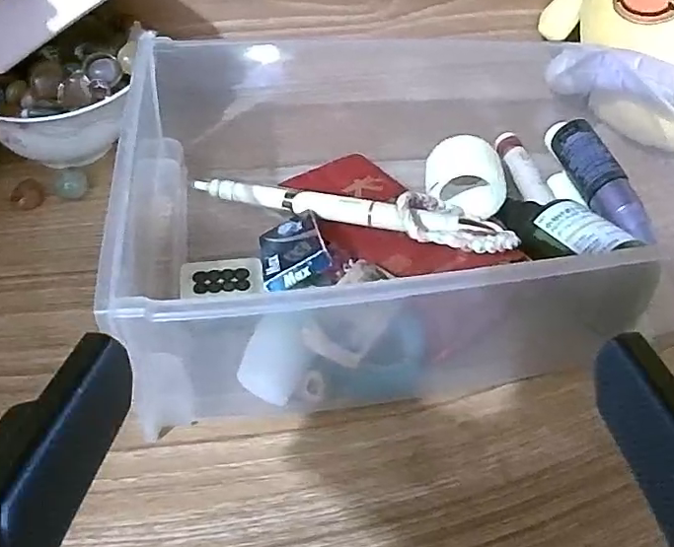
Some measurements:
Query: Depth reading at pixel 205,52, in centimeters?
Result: about 26.6 cm
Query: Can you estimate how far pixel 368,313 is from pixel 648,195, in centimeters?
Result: about 19.9 cm
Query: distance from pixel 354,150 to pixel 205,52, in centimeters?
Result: about 10.1 cm
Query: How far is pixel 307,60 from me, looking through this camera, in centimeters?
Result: about 27.9 cm
